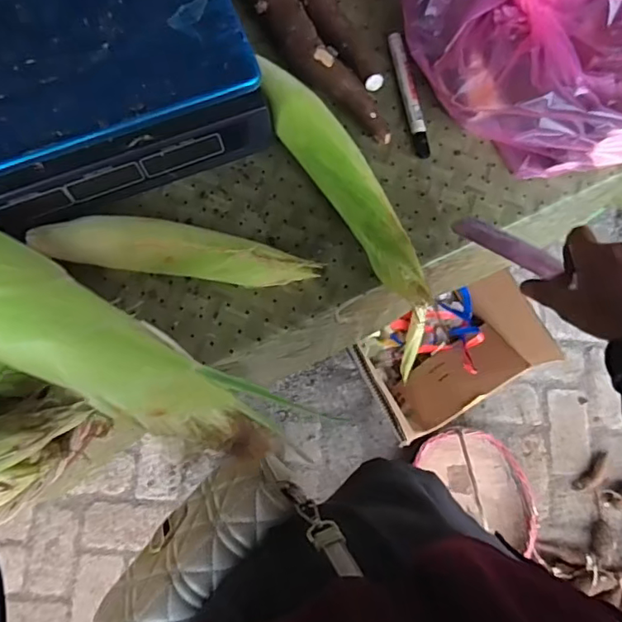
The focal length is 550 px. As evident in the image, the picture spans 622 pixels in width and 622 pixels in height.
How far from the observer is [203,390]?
277 mm

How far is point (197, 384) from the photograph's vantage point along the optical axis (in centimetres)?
27.6

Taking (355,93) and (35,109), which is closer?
(35,109)

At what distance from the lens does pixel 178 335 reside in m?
0.538

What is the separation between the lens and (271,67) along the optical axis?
20.50 inches

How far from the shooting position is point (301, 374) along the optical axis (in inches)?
51.84

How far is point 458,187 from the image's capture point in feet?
1.897

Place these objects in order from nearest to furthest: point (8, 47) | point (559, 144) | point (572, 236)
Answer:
point (572, 236), point (8, 47), point (559, 144)

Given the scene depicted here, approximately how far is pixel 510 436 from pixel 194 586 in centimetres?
102.9

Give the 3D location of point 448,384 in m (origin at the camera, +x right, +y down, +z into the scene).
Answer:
(0.295, 0.157, 1.173)

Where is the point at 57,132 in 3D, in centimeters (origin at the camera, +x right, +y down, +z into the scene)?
(-21.6, -15.3, 47.1)

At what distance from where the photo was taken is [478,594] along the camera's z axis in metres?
0.255

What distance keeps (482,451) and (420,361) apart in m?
0.251

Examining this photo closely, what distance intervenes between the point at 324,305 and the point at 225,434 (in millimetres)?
282

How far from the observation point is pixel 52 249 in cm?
51.9

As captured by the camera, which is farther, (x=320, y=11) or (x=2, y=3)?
(x=320, y=11)

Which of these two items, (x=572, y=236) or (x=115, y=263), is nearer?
(x=572, y=236)

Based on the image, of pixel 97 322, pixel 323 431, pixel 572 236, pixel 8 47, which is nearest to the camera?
pixel 97 322

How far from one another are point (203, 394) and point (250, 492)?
213 millimetres

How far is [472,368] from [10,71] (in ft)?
3.099

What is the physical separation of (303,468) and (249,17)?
0.961 m

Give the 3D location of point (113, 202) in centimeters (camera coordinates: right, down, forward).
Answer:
(-19.4, -10.7, 54.4)

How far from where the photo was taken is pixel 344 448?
1.282 m
